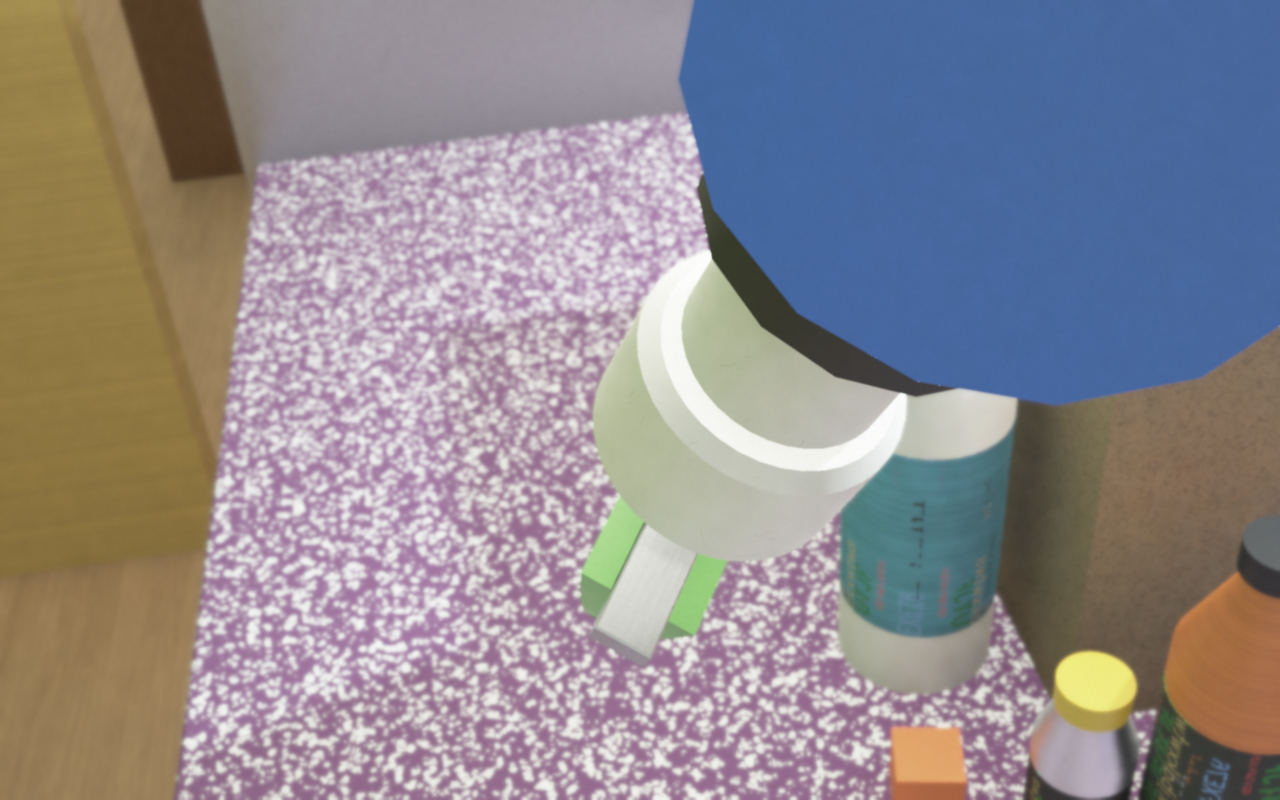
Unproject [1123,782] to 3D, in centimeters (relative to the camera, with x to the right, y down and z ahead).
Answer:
(19.3, 15.3, 60.3)

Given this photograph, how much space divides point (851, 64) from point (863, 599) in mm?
540

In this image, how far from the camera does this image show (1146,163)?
0.641 ft

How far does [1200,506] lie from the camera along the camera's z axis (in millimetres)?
642

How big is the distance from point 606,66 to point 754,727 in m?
0.643

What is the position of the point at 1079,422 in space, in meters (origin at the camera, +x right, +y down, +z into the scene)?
(0.186, 0.010, 0.639)

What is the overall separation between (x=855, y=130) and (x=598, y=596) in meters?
0.169

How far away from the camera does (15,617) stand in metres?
1.980

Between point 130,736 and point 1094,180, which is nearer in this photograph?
point 1094,180

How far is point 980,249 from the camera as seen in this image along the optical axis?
0.212 metres

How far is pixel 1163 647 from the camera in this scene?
0.694 m

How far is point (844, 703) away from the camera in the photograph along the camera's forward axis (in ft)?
2.416

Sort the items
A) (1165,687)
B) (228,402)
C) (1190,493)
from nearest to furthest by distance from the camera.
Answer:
(1165,687), (1190,493), (228,402)

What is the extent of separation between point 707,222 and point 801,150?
0.216 feet

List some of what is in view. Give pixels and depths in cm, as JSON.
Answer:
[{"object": "cube", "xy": [926, 764], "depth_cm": 66.7}]

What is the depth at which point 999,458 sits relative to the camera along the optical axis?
66.1 centimetres

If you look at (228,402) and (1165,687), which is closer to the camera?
(1165,687)

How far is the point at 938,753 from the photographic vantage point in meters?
0.671
